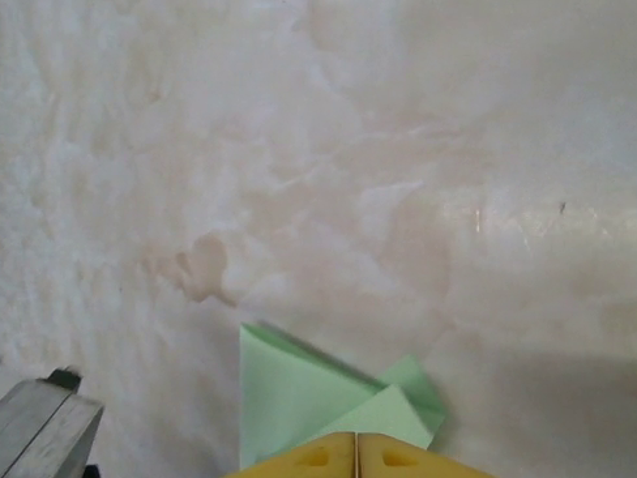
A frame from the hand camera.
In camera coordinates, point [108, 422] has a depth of 30.5 cm.
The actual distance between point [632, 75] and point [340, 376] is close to 10.3 cm.
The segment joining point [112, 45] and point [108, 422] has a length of 20.8 cm.
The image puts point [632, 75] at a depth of 8.7 cm.
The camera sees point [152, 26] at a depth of 22.0 cm.
